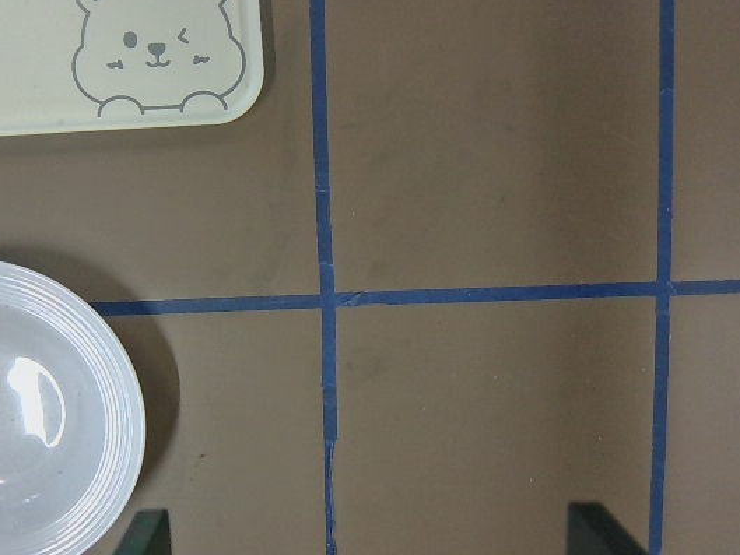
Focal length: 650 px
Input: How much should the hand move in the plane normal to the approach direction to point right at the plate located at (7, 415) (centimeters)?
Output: 23.3cm to the left / 6.8cm down
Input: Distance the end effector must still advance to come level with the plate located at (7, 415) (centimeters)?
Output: approx. 29.8cm
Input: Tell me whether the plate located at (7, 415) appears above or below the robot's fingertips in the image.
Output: above
